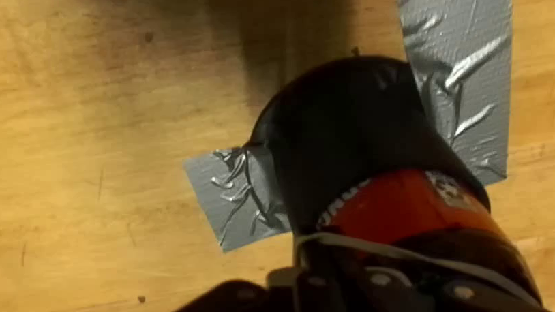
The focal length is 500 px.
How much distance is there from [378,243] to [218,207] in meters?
0.13

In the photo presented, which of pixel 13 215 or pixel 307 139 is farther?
pixel 13 215

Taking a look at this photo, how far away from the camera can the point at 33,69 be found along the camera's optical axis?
0.21 m

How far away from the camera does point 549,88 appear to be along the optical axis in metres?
0.27

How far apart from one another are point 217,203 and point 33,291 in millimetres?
128

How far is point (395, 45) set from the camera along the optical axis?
238mm

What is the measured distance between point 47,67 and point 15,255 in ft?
0.39

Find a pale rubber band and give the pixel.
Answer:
[423, 257]

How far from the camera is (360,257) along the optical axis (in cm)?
15.0

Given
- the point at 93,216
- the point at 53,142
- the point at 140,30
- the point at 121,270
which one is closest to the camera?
the point at 140,30

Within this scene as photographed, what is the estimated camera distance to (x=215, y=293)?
0.381ft

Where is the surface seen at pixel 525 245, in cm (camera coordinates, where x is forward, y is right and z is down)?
(33.6, 15.8, 5.8)

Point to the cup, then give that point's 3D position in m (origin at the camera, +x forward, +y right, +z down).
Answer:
(354, 125), at (0.212, 0.031, -0.012)

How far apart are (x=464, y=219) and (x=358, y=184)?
0.123 ft

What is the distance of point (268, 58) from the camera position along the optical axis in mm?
230

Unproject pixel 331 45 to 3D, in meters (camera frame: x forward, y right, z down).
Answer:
(0.231, 0.024, -0.049)

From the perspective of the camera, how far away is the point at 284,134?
230 millimetres

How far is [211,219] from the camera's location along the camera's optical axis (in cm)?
27.6

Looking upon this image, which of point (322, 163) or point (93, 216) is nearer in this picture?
point (322, 163)
